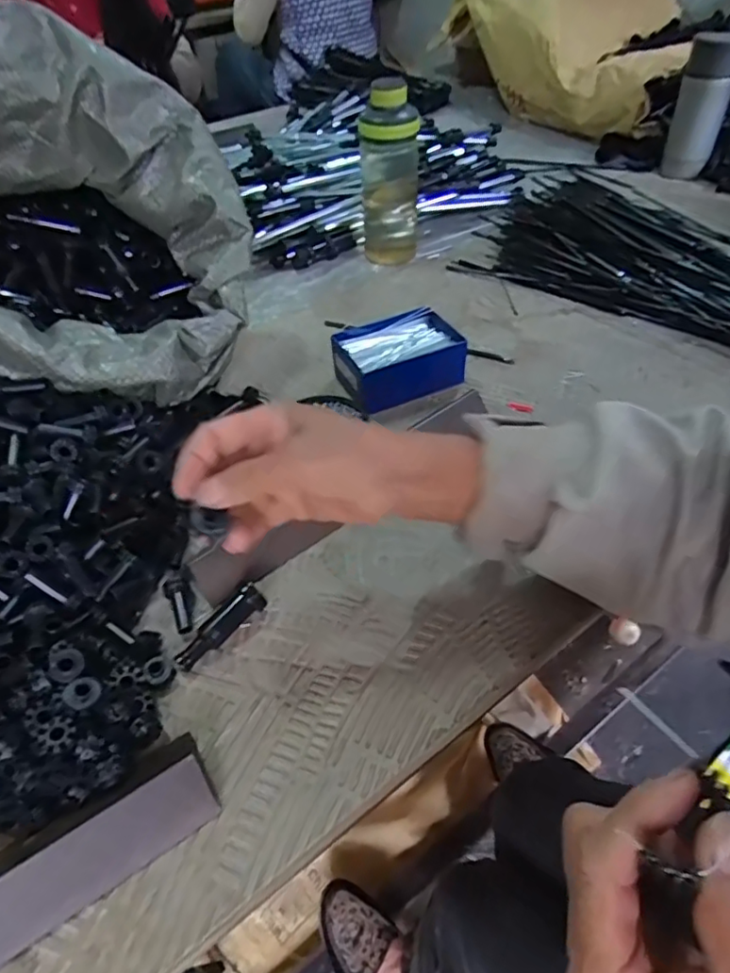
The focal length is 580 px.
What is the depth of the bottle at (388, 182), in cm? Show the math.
Edges: (388, 77), (388, 265)
True size ≈ 22.8 cm
Apparent size = 265 - 77 = 188 px
Depth = focal length · true size / apparent size = 580 · 22.8 / 188 = 70.3 cm
